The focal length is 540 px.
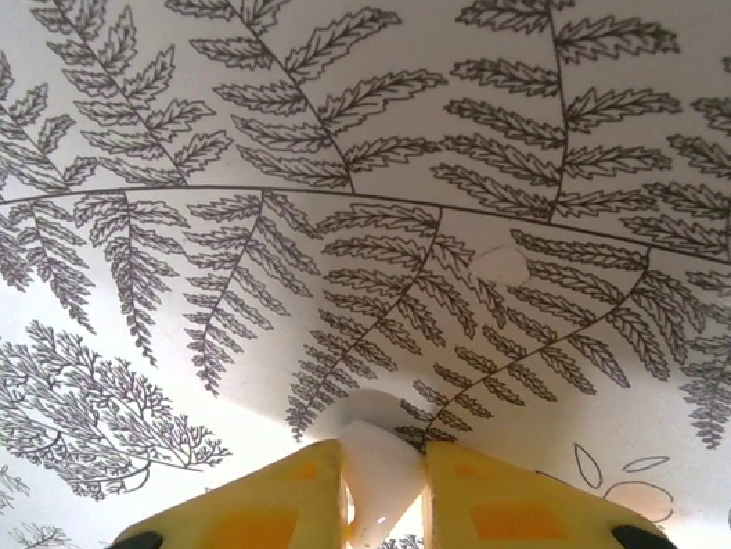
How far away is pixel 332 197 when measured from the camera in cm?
7.1

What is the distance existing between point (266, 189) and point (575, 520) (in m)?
0.06

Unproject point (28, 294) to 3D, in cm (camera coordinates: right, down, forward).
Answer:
(-6.2, 0.4, 10.1)

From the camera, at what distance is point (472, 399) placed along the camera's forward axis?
0.275 feet

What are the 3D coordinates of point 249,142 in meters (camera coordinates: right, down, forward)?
(-0.015, -0.017, 0.070)

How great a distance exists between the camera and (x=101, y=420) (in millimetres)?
118

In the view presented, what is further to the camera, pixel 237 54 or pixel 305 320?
pixel 305 320

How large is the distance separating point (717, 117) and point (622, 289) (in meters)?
0.02

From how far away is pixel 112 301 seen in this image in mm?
95

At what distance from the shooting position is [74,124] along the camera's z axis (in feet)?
0.25

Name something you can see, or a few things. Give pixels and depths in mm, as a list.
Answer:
- earbud [370, 492]: 89 mm

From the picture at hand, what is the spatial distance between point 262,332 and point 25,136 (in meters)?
0.05

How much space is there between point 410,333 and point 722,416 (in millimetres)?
44

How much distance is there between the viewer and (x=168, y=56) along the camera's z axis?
0.07 meters

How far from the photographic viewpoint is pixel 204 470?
11.7cm

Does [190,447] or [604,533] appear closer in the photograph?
[604,533]

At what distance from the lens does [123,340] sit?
100 millimetres
